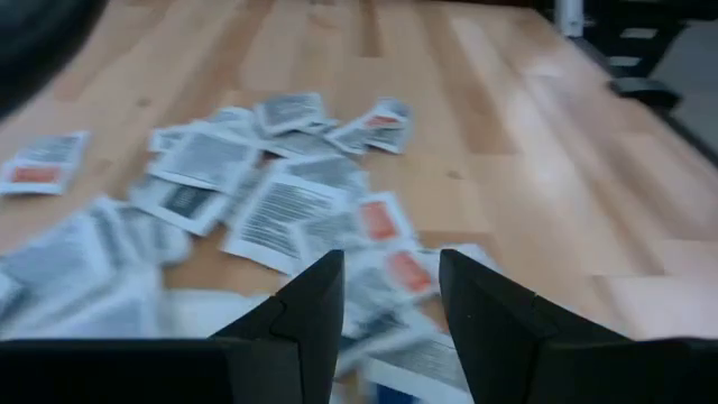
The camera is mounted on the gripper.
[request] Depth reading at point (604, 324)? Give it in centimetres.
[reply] about 16.2 centimeters
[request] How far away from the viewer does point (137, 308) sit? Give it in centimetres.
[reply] about 14.7 centimeters
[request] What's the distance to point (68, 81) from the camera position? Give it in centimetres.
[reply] about 28.9 centimeters
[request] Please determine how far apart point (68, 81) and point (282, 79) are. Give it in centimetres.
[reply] about 16.9 centimeters
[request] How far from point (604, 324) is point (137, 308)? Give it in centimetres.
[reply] about 20.2 centimeters
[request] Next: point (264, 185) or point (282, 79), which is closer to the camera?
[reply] point (264, 185)
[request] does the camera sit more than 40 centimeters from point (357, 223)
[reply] no
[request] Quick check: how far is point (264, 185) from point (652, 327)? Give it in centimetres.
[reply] about 20.1 centimeters
